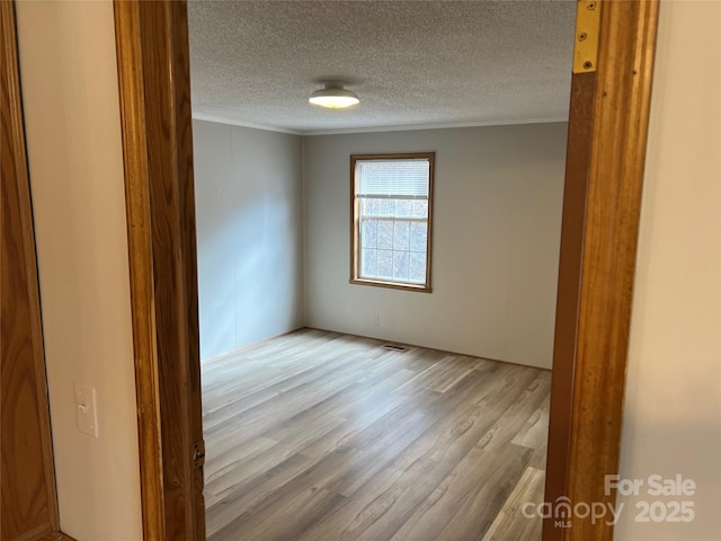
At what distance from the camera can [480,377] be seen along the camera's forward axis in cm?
499

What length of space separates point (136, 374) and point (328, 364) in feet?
14.1

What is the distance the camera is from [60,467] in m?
1.23

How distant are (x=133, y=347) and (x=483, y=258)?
471 centimetres

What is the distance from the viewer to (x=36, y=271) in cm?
116

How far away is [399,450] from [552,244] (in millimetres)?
2623

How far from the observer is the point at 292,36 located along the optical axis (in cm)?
235

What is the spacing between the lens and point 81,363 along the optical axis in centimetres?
114

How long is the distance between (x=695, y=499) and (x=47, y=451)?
4.24 feet

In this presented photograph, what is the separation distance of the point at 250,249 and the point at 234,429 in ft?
8.06

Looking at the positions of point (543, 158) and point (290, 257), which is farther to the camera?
point (290, 257)

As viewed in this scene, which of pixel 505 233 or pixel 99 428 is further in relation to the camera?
pixel 505 233

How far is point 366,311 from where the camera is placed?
6.28m

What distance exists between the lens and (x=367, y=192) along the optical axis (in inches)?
241

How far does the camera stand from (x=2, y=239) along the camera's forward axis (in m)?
1.10

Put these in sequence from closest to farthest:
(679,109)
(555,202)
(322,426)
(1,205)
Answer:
1. (679,109)
2. (1,205)
3. (322,426)
4. (555,202)

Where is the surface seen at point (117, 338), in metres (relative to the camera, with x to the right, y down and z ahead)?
(-0.50, 0.14, 1.07)

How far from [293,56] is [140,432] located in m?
2.18

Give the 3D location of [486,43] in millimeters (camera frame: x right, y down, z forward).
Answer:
(582, -1051, 2418)

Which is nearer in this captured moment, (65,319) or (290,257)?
(65,319)

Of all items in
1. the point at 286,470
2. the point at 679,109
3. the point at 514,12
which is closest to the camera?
the point at 679,109

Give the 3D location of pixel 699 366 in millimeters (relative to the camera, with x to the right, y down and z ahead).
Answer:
(415, 118, 641)

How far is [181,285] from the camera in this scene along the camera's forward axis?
41.0 inches
